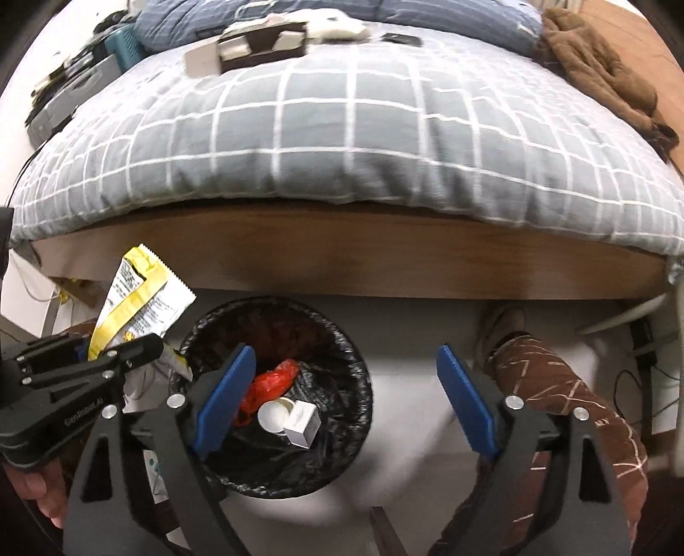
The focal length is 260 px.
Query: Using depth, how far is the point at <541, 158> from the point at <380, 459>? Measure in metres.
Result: 0.590
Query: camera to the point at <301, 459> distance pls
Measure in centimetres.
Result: 32.2
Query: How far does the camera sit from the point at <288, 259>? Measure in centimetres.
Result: 28.9
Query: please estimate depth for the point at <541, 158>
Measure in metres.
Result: 0.153
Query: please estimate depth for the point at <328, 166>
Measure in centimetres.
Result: 15.9
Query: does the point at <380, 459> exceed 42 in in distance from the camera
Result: No.
